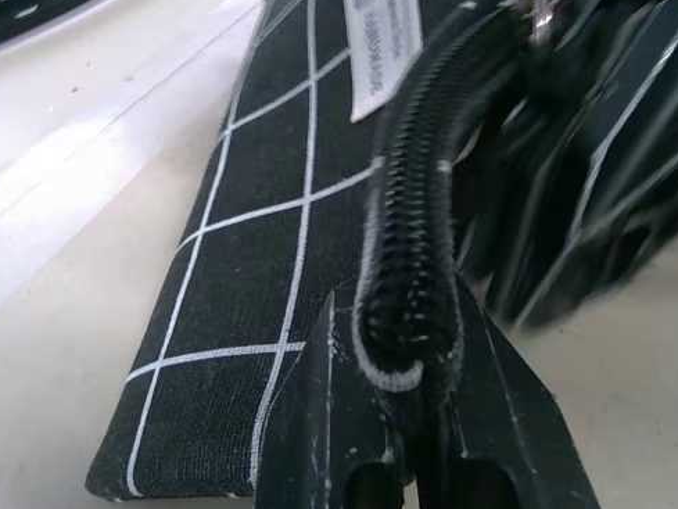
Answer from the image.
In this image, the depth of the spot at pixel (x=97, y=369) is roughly 0.147 metres.
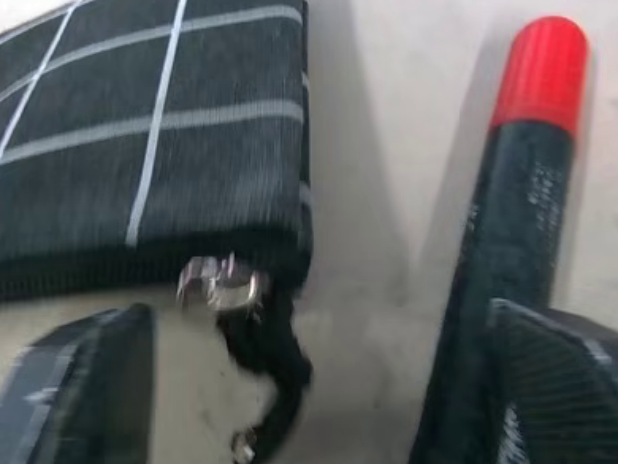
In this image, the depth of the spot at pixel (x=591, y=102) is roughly 0.144 metres.
